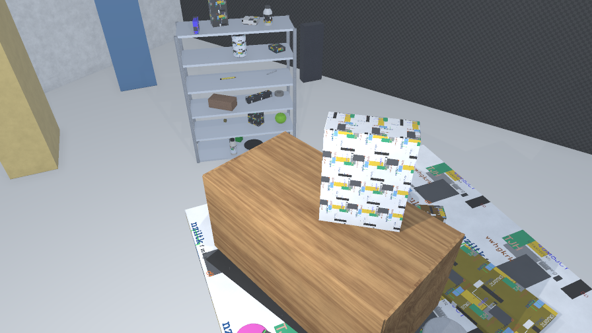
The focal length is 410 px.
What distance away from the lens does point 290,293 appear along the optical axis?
85.5cm

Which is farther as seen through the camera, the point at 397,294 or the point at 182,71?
the point at 182,71

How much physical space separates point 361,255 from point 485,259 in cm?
46.0

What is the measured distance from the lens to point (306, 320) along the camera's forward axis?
857mm

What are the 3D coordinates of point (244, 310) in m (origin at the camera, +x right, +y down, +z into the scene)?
(-0.116, 0.327, 0.923)

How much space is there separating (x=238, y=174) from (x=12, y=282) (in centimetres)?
179.3

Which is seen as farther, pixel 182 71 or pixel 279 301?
pixel 182 71

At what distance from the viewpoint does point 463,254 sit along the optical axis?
1.037 m

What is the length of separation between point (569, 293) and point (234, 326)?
2.593ft

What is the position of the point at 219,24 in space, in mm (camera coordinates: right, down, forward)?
(-451, -835, 2379)

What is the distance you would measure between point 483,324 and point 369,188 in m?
0.437

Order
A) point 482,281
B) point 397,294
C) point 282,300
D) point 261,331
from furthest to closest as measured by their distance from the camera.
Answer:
1. point 482,281
2. point 282,300
3. point 261,331
4. point 397,294

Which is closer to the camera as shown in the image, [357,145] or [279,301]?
[357,145]

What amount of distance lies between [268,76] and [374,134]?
81.82 inches

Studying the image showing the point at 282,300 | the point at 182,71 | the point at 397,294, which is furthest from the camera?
the point at 182,71

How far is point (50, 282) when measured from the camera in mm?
2037

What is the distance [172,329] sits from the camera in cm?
184.2

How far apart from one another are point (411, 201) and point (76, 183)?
7.462ft

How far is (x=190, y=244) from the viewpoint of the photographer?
2.237 metres

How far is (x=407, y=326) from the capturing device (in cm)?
79.6

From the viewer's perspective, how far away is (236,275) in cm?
99.6

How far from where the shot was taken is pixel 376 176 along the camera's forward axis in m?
0.719

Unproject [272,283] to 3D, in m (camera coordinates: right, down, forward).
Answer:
(-0.052, 0.259, 0.901)
